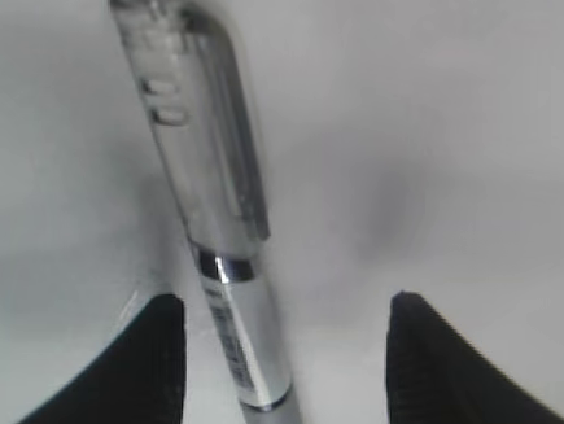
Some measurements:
Query: From the camera, how far is the pen @ (201, 209)? No need to be exact.
Result: 0.11 meters
Query: Estimate the camera's range to the point at (366, 372). No need to be exact.
Result: 0.15 meters
Query: Of the two, the point at (18, 363) and the point at (428, 42), which is closest to the camera?
Result: the point at (428, 42)
Query: camera to the point at (519, 363) distance pls
No need to be exact.
Result: 0.15 meters
Query: Depth estimate for the point at (556, 105), please. No need to be exact.
Result: 0.11 meters
